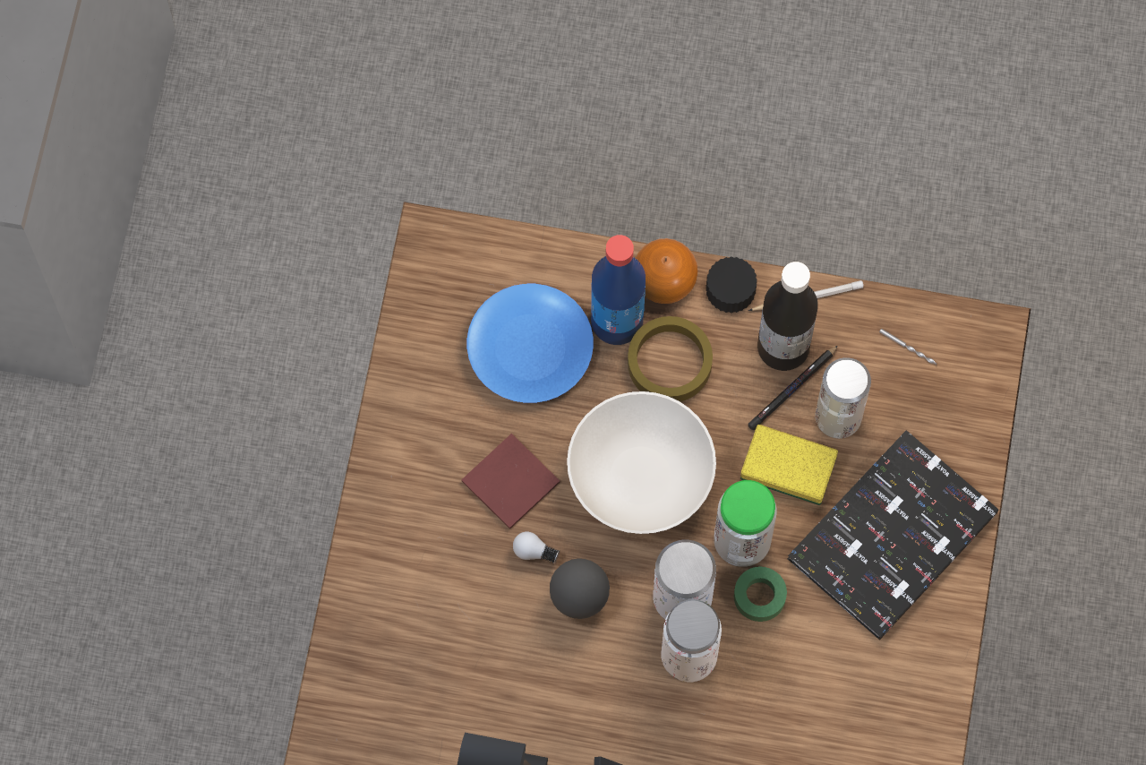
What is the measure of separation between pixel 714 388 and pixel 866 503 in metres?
0.219

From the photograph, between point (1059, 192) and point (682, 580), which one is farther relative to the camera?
point (1059, 192)

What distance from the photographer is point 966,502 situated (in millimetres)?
3814

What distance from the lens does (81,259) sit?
4.569 m

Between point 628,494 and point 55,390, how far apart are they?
4.063ft

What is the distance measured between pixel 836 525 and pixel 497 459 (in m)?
0.389

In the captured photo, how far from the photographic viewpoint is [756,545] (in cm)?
372.6

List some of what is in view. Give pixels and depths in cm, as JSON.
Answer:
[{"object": "bowl", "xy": [641, 462], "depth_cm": 384.0}, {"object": "jar", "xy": [745, 523], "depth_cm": 367.8}]

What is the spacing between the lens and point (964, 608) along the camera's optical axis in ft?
12.430

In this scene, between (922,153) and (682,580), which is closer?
(682,580)

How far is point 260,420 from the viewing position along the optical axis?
4.761 meters

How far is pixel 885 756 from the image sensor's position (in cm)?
373.5

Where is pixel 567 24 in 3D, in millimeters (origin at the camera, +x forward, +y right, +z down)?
(4956, -8, -521)

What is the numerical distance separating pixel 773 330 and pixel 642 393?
0.167m

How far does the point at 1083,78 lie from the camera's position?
4928 millimetres

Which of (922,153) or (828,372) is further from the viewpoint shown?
(922,153)

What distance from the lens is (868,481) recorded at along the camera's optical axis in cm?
382.2

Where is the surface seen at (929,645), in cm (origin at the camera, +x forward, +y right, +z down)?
(377.5, 39.6, 29.2)
